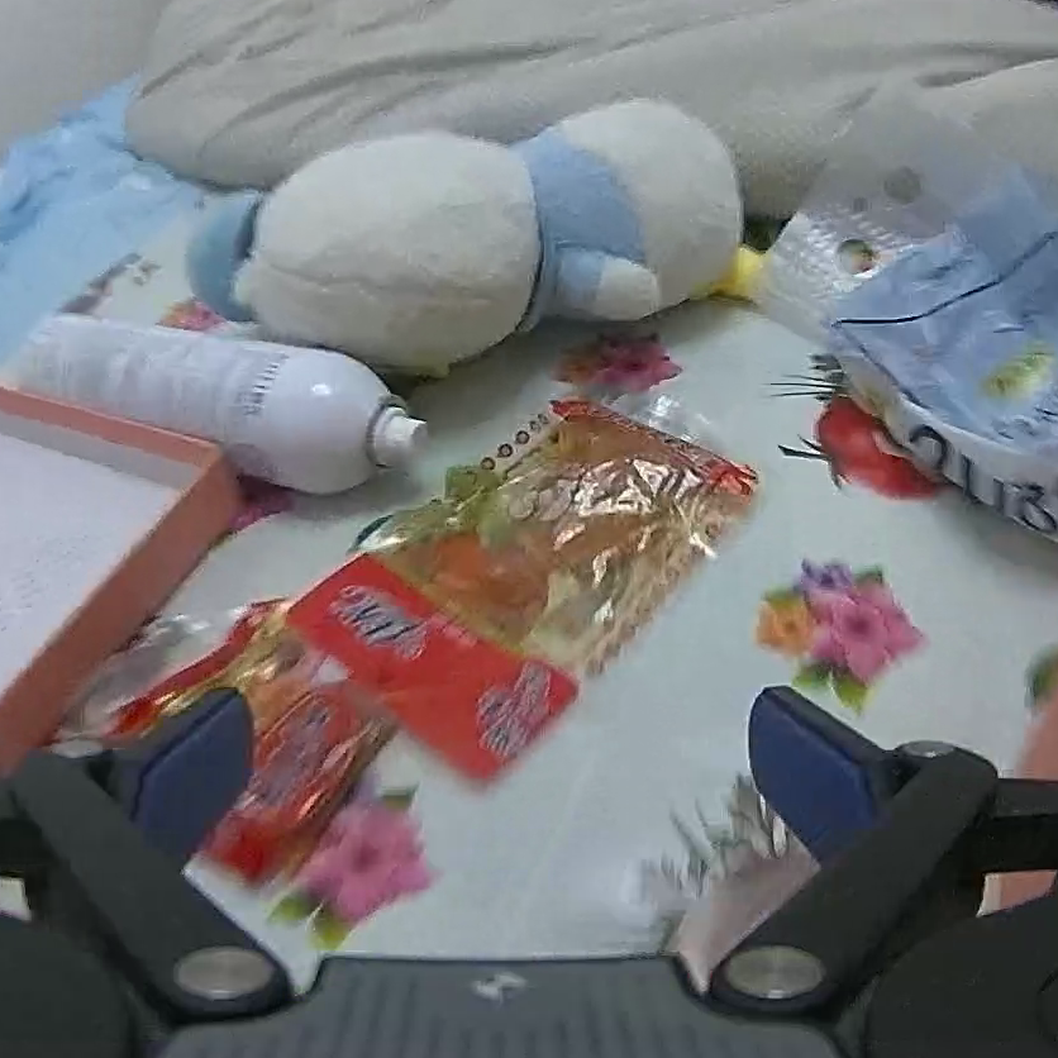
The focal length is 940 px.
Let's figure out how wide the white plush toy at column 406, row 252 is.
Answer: 0.096 m
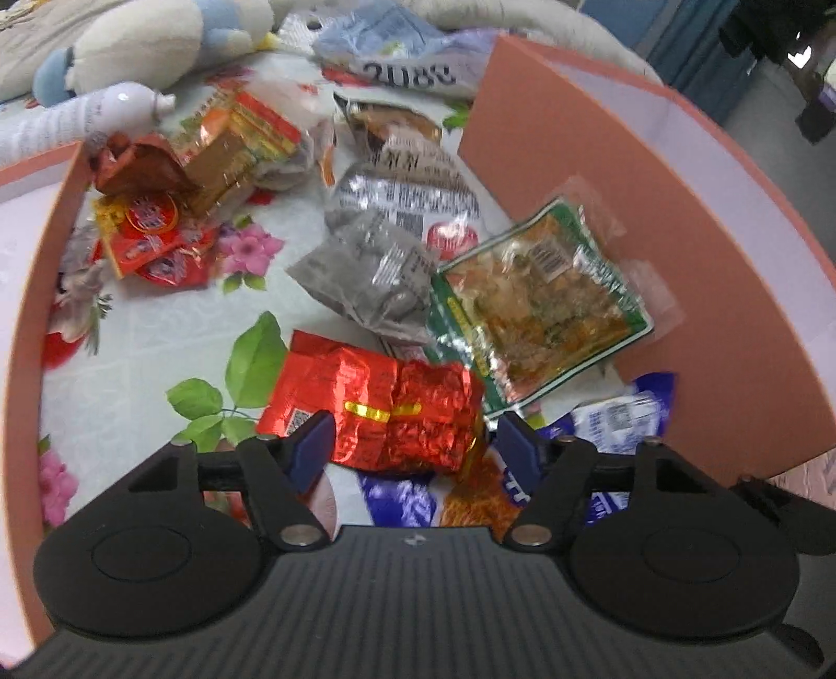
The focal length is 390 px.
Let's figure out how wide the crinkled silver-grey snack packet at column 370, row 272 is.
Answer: 0.058 m
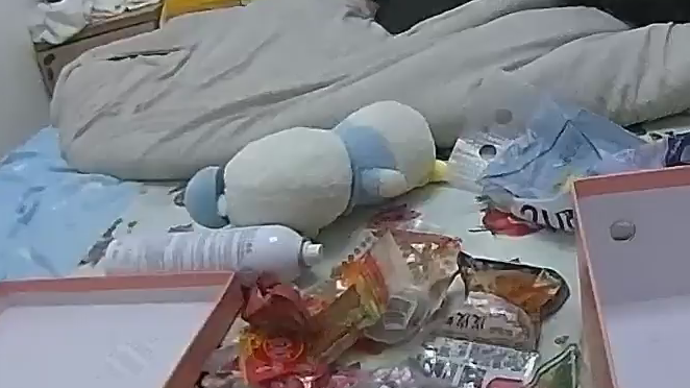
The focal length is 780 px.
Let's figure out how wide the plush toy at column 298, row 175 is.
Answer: 0.103 m
